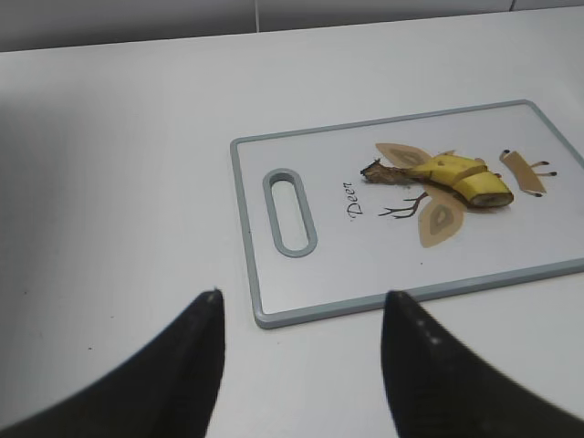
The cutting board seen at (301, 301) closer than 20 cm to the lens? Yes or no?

no

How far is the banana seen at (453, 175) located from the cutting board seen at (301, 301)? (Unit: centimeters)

19.1 cm

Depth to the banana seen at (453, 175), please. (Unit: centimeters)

42.9 cm

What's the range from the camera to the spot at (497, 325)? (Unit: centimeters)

35.9 cm

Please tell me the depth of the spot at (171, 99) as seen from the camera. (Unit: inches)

21.6 in

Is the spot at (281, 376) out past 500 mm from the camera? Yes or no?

no

